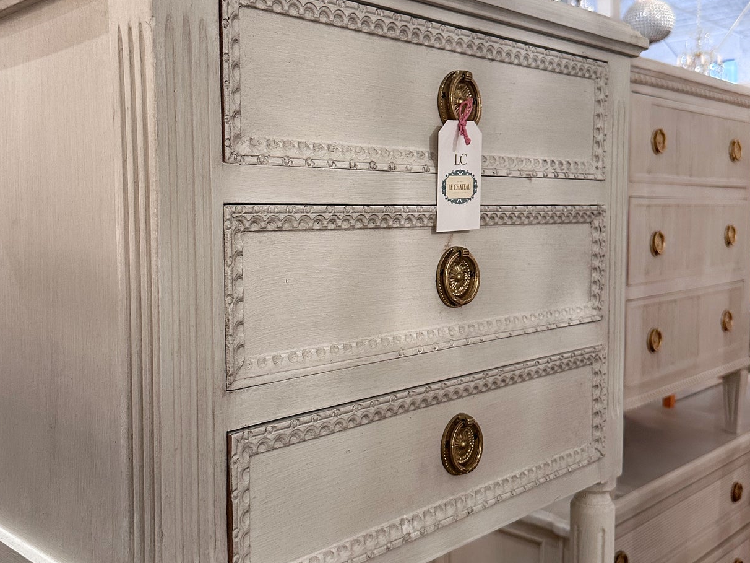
The photo places the chest of drawers seen at column 688, row 236 at a depth of 170.0 centimetres.
The photo places the paper price tag seen at column 458, row 178 at a depth of 94.3 centimetres.
The photo places the middle drawer seen at column 398, row 283 at a depth of 89.8 centimetres.
